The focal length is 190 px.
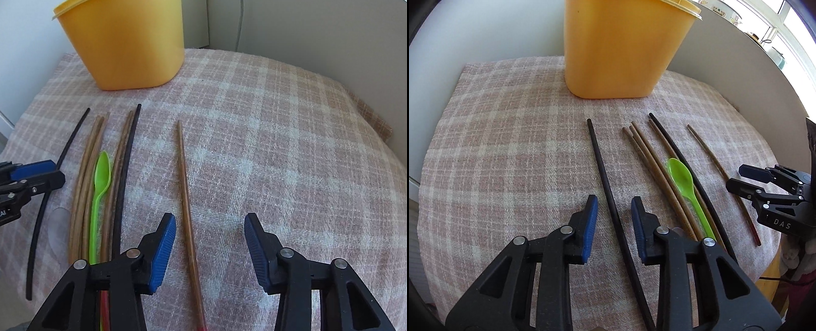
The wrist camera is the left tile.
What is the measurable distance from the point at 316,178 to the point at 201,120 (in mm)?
119

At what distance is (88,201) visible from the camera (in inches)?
5.53

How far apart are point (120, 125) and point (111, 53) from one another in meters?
0.083

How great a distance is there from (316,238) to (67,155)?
258 mm

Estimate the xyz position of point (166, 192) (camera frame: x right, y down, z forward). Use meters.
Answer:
(-0.030, 0.022, 0.146)

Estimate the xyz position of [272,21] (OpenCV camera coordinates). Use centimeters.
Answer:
(12.8, -27.7, 26.1)

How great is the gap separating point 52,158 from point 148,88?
148mm

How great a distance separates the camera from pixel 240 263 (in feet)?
0.383

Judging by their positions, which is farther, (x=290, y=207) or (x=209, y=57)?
(x=209, y=57)

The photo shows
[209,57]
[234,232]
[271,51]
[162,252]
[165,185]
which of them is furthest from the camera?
[271,51]

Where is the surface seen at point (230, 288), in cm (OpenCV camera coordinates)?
(1.8, 8.5, 10.9)

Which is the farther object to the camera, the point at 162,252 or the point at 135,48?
the point at 135,48

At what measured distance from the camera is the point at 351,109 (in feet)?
0.576

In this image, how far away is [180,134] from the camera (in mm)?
168

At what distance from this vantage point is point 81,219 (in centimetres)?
13.1

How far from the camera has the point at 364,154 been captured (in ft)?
0.467

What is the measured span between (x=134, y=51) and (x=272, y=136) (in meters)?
0.162

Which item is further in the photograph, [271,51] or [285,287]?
[271,51]

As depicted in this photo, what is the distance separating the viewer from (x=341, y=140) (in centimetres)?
15.4

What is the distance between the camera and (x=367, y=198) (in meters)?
0.122

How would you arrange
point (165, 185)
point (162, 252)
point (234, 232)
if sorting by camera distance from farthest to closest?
point (165, 185), point (234, 232), point (162, 252)

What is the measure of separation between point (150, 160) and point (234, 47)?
393 mm

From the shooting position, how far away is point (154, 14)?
126 mm
